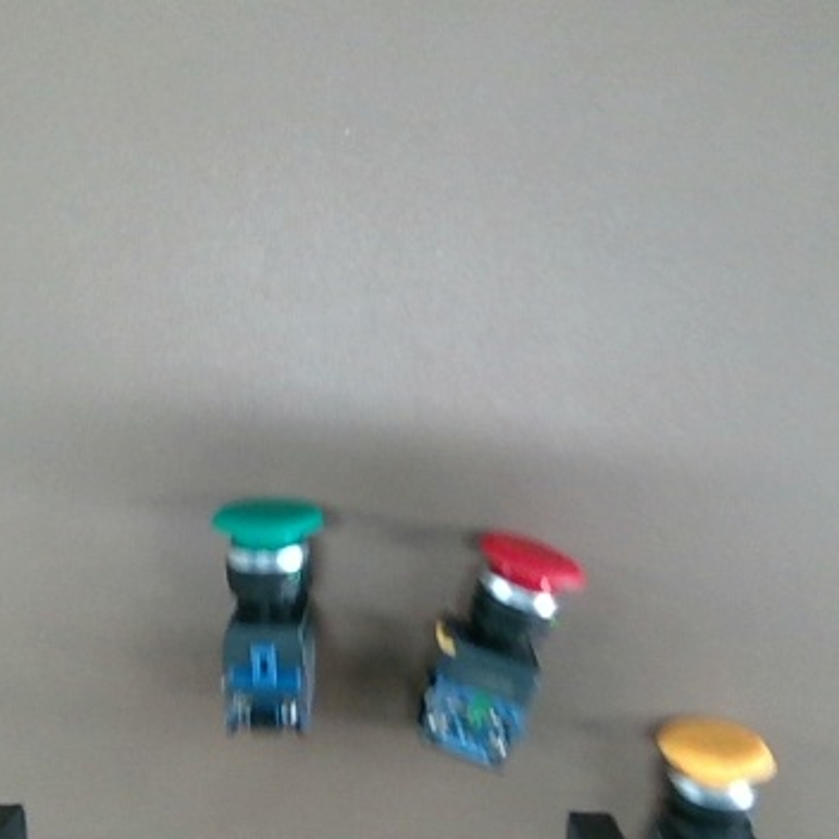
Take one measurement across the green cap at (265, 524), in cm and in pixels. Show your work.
Physical size: about 3.8 cm
Edges: (213, 524), (322, 524)
Size in the image = 322 - 213 = 109 px
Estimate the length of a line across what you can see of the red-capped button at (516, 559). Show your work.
Physical size: about 3.9 cm
Edges: (479, 547), (585, 582)
Size in the image = sqrt((585 - 479)^2 + (582 - 547)^2) = 112 px
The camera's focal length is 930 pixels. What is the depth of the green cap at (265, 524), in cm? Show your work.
Distance = focal length * physical size / size in the image = 930 * 3.8 / 109 = 32.4 cm
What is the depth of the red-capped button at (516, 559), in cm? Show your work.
Distance = focal length * physical size / size in the image = 930 * 3.9 / 112 = 32.4 cm
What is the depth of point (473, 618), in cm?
33.6
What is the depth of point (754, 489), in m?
0.34
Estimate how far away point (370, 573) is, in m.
0.35
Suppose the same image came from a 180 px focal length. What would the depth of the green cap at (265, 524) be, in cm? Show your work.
Distance = focal length * physical size / size in the image = 180 * 3.8 / 109 = 6.3 cm
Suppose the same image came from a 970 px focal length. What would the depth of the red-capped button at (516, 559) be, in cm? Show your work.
Distance = focal length * physical size / size in the image = 970 * 3.9 / 112 = 33.8 cm
